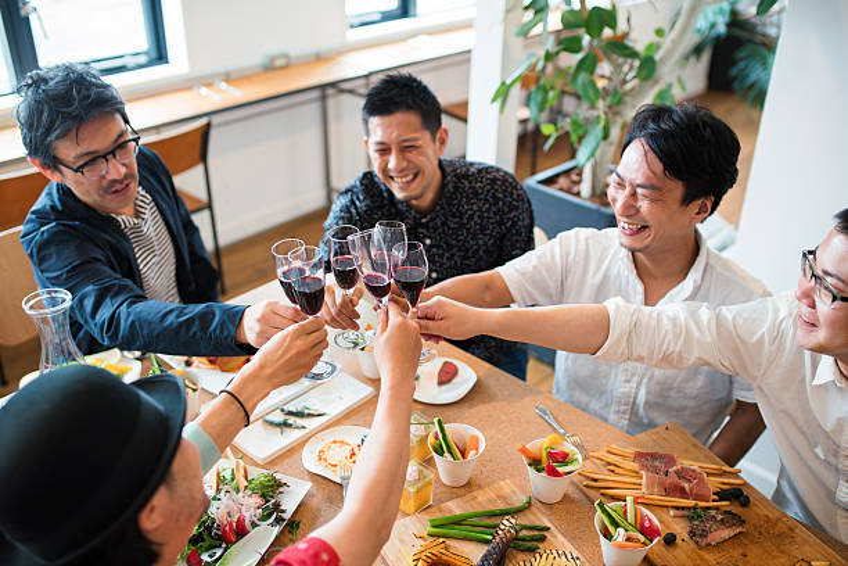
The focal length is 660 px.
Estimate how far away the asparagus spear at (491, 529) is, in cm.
119.0
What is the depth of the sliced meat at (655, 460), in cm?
138.5
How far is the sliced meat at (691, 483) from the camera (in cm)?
131.4
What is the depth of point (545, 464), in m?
1.32
